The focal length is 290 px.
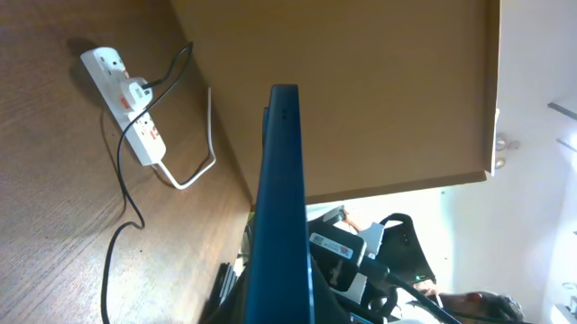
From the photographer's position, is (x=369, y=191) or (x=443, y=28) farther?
(x=369, y=191)

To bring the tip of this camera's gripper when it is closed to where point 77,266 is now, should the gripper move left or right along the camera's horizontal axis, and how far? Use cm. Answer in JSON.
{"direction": "left", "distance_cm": 27.3}

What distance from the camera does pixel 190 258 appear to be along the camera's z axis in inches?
24.39

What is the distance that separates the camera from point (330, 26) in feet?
2.494

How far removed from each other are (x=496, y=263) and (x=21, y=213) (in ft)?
12.960

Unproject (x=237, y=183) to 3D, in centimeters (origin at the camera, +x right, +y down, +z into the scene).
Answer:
(-16.7, 6.7, 95.4)

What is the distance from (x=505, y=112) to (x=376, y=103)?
7.566 feet

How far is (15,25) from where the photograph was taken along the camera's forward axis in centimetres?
36.6

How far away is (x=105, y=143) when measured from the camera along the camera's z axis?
46.4 cm

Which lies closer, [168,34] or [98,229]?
[98,229]

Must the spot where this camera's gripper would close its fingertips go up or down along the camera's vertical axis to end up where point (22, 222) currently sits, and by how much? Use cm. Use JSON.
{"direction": "down", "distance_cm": 3.4}

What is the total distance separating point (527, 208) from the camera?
2.826m

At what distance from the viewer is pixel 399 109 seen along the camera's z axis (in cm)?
84.0

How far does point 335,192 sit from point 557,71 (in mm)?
2471

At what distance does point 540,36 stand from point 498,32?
214.1 cm

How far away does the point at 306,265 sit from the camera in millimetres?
71

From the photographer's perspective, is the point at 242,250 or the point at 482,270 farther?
the point at 482,270

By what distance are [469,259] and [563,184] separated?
3.749 ft

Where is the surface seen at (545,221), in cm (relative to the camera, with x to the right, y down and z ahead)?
(253.0, 58.5, 285.1)

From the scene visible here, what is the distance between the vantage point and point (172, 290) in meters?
0.542

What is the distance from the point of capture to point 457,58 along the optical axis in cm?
76.0

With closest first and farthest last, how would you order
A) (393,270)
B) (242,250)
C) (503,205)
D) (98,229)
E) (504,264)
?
(393,270) → (98,229) → (242,250) → (503,205) → (504,264)

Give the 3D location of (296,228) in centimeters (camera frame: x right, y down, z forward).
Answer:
(0.2, 1.8, 7.9)

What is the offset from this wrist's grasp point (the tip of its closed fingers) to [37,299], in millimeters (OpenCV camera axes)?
(-280, 119, 229)

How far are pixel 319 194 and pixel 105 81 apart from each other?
72.5 centimetres

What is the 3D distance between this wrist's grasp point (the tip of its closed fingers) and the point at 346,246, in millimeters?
114

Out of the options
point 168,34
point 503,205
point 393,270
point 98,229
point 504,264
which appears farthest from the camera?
point 504,264
